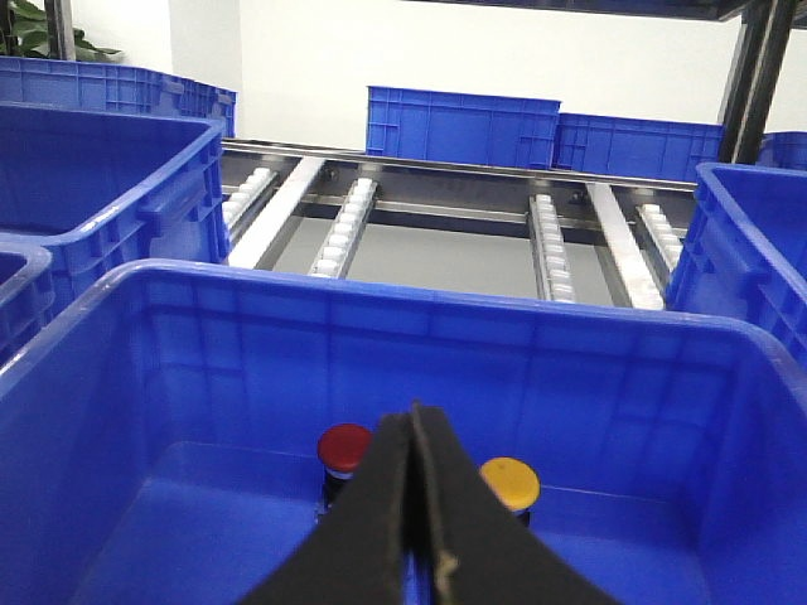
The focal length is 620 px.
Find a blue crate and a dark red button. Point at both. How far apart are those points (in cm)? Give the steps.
Blue crate: at (416, 125), depth: about 143.4 cm
Dark red button: at (343, 444), depth: about 40.5 cm
Difference in the image plane: about 48.3 cm
Depth difference = 143.4 - 40.5 = 102.9 cm
Total distance = sqrt(difference in the image plane^2 + depth difference^2) = sqrt(48.3^2 + 102.9^2) = 113.7 cm
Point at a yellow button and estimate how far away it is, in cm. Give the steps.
Position in the image: (513, 482)
Edges: (491, 459), (533, 502)
Span in the image = sqrt((533 - 491)^2 + (502 - 459)^2) = 60 px
Physical span: about 3.6 cm
Depth = focal length * physical span / span in the image = 620 * 3.6 / 60 = 37.2 cm
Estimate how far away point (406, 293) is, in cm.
41.4
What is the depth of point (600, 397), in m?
0.43
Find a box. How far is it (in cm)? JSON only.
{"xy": [107, 189], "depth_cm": 76.2}
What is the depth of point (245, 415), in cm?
47.9
